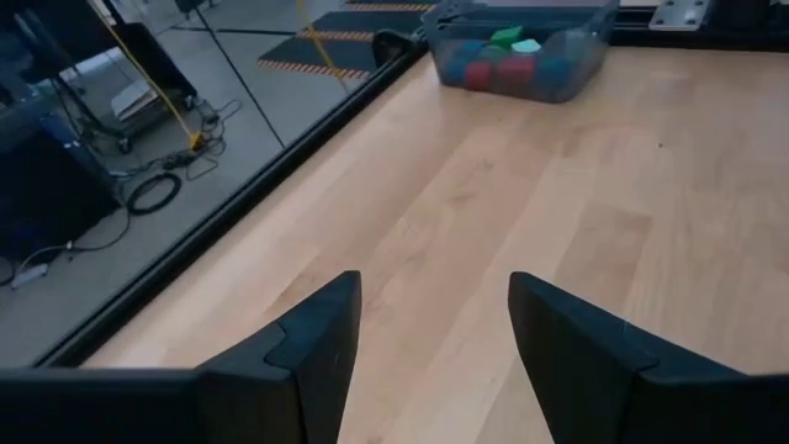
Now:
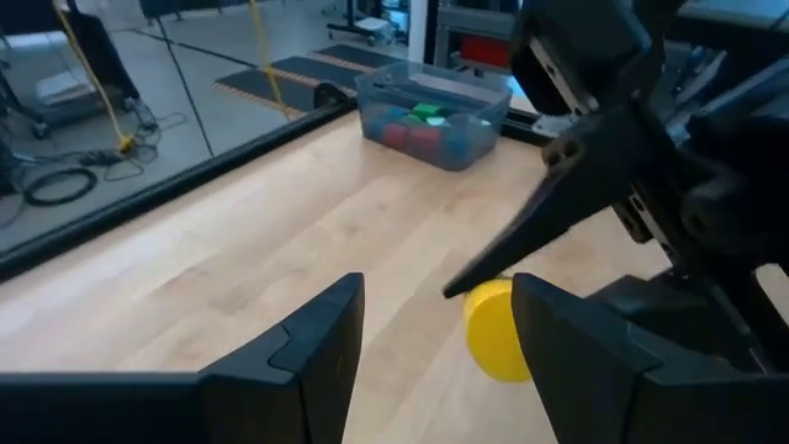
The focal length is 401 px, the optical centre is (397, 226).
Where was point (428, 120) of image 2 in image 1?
[514, 47]
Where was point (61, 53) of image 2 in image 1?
[122, 68]
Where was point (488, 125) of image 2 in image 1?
[595, 36]
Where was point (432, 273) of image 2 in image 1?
[574, 238]
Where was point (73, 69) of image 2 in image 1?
[135, 81]
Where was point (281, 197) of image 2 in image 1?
[372, 175]
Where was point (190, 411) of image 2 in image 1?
on the gripper
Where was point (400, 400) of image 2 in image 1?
hidden
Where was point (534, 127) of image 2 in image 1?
[652, 24]
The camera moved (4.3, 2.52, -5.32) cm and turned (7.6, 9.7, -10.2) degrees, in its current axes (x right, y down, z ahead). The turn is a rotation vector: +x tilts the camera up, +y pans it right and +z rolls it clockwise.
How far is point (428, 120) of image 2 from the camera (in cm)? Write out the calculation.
In image 1: (514, 47)
Lens distortion: small
With the camera's turn undone = (514, 47) rotated by (-7.6, -9.7, 10.2) degrees = (463, 128)
Parallax in x = 463 - 428 = 35 px
Pixels from centre = 463 - 397 = 66 px
Depth = (focal length * move right - pixels from centre * move ahead) / parallax = (401 * 4.3 - 66 * (-5.32)) / 35 = (1724.3 - (-351.12)) / 35 = 2075.42 / 35 = 59.3 cm
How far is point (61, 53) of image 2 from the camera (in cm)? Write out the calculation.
In image 1: (122, 68)
Lens distortion: small
With the camera's turn undone = (122, 68) rotated by (-7.6, -9.7, 10.2) degrees = (60, 55)
Parallax in y = 55 - 53 = 2 px, too small to triangulate
Depth ~ 287.3 cm
